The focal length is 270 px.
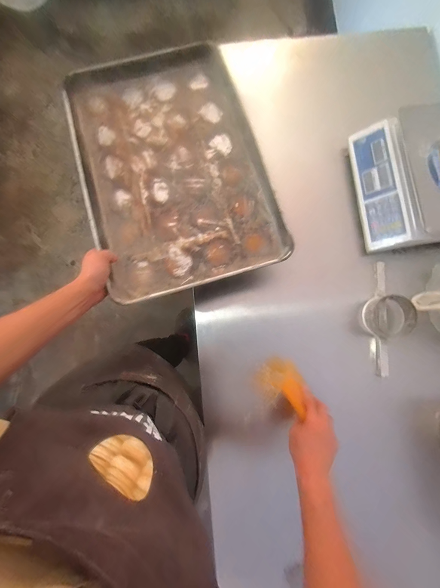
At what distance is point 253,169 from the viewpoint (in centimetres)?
66.0

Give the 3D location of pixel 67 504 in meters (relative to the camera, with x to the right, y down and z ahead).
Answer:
(-0.130, 0.179, 0.228)

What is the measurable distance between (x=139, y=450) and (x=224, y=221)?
1.593 feet

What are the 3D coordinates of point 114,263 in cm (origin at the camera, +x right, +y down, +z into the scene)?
(-23.6, -6.8, 60.1)

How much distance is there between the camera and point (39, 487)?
22.4cm

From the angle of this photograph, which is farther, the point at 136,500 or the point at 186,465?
the point at 186,465

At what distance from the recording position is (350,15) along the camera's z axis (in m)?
1.472

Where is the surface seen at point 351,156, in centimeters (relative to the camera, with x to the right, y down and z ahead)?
(37.5, -39.0, 76.4)

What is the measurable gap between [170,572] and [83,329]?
1.520 m

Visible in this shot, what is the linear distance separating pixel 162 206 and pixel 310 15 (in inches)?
92.35

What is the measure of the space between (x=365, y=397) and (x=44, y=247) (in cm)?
177.8

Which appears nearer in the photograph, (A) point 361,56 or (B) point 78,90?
(B) point 78,90

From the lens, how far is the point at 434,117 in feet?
2.192

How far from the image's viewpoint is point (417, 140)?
0.667 m

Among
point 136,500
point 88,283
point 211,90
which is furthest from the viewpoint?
point 211,90

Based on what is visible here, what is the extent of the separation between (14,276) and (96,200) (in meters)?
1.271

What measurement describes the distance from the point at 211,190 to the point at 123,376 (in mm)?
458

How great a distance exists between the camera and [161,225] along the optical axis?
62.4 centimetres

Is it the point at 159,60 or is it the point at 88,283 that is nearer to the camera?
the point at 88,283

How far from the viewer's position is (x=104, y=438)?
333 mm

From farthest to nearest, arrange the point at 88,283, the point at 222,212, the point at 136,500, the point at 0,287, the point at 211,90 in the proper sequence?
the point at 0,287
the point at 211,90
the point at 222,212
the point at 88,283
the point at 136,500

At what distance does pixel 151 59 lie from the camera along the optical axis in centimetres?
71.5

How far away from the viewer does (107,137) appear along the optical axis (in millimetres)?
676
